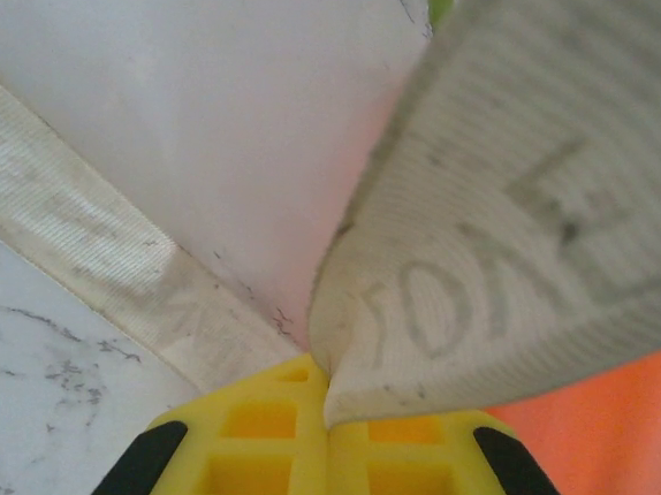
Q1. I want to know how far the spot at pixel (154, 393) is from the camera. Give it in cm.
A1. ~11.8 centimeters.

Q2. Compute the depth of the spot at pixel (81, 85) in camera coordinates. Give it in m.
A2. ~0.097 meters.

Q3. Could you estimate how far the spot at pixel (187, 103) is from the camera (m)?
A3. ~0.109 meters.

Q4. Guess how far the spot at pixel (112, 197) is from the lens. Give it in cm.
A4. ~10.5 centimeters.

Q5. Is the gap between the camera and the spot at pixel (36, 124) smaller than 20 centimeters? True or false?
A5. True.

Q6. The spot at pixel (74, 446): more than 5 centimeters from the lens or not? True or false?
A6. True.

